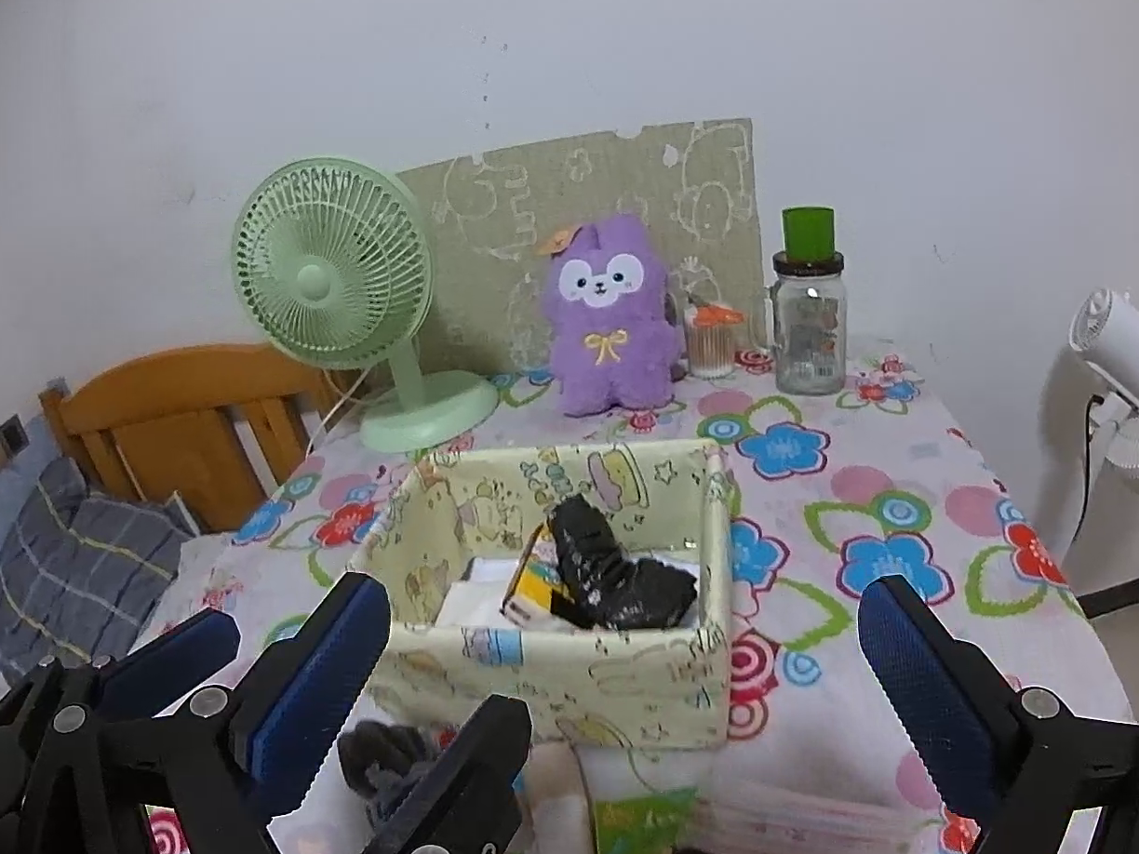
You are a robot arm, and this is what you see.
Does nudging the green desk fan toward the right edge of the picture mean closing in on the purple plush bunny sideways? yes
If you widened the canvas to add room next to the green desk fan on the side away from the purple plush bunny, which edge would you extend, right or left? left
